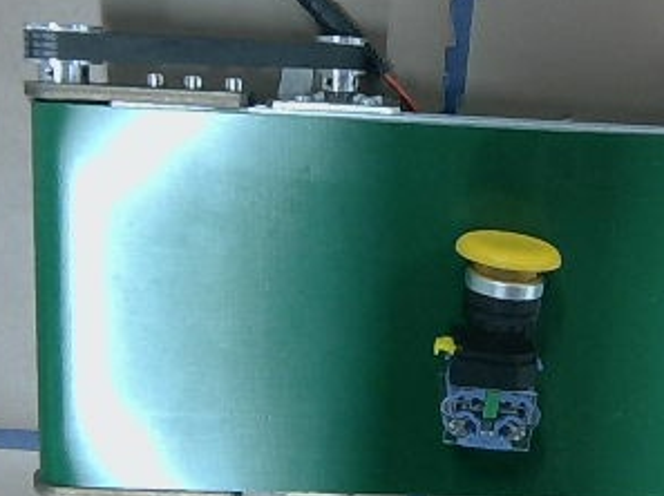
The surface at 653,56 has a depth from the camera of 17.4 inches.
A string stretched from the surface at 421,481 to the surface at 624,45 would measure 8.1 inches.
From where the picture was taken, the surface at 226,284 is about 15.5 inches away.
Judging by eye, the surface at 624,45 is 17.3 inches from the camera.
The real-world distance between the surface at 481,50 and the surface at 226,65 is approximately 4.5 inches.
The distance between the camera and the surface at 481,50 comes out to 17.5 inches.
